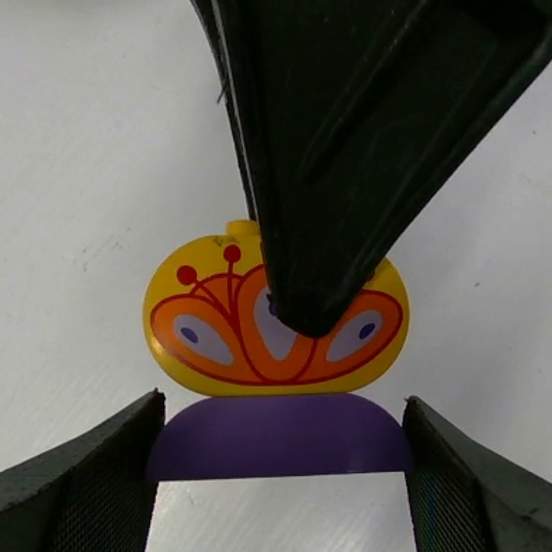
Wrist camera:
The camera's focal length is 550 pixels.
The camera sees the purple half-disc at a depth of 12.8 centimetres.
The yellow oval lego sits 12.6 centimetres from the camera.
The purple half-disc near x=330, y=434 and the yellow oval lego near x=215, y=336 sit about 3.5 centimetres from each other.
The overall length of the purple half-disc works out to 5.8 centimetres.
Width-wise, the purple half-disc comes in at 1.8 centimetres.
